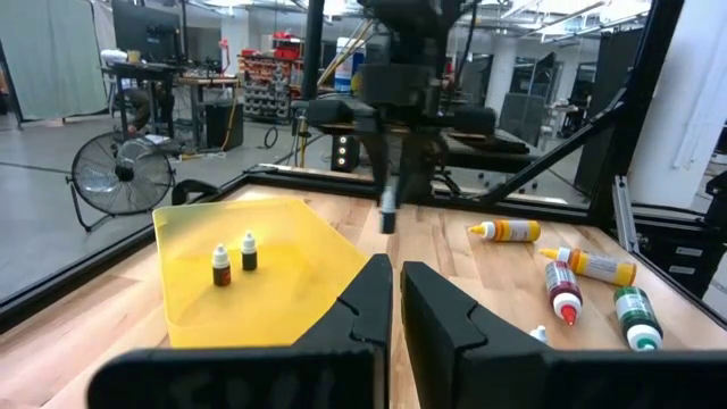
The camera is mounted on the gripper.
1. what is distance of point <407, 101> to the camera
About 0.321 m.
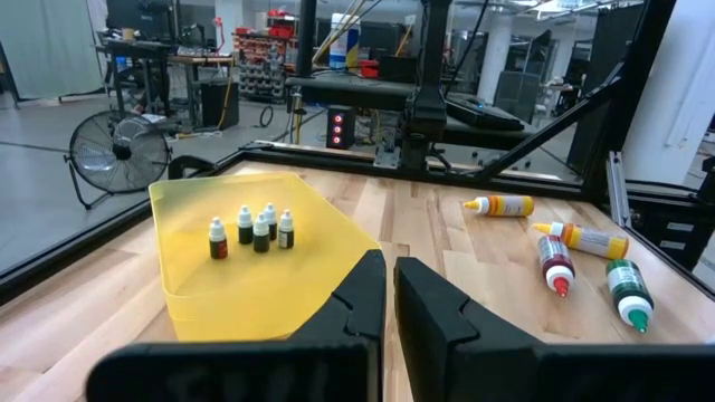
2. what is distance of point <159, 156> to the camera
About 2.609 m.
